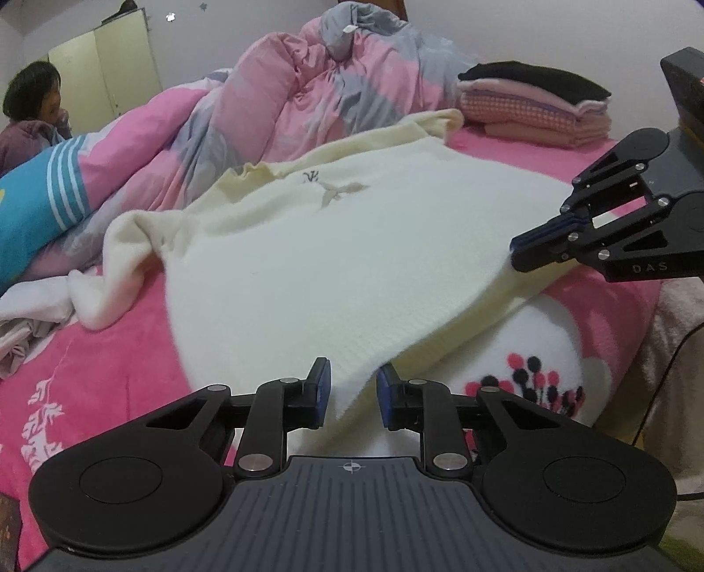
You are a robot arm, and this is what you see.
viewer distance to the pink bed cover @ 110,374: 22.4 cm
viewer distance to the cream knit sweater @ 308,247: 31.4 cm
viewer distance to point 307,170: 51.4 cm
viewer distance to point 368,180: 44.8 cm
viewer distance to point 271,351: 19.7 cm
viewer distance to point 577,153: 46.4 cm
